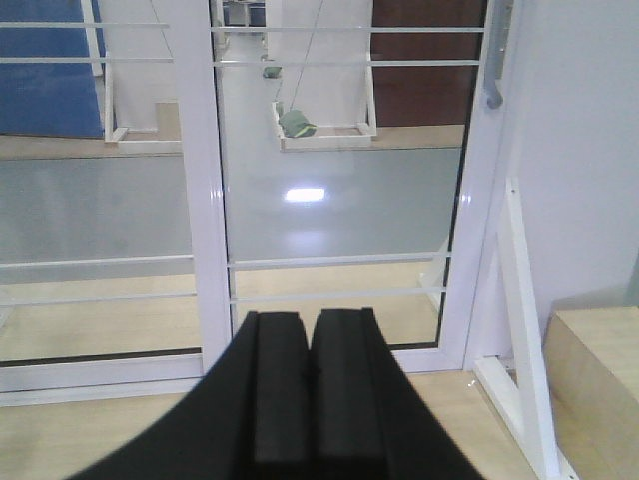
Q1. Given point (291, 67) and point (572, 206), return the one farther from the camera.
A1. Point (572, 206).

Q2. Given point (499, 386) and point (151, 103), return the one farther from the camera.
A2. Point (499, 386).

Q3. Given point (362, 456) and point (377, 68), return the one farther from the camera.
A3. Point (377, 68).

Q4. Would you say point (581, 91) sits under 70 in away from the camera?
A4. Yep.

Q5. If you stretched a string from point (377, 68) straight to point (291, 67), how long would it be?
A5. 7.3 in.

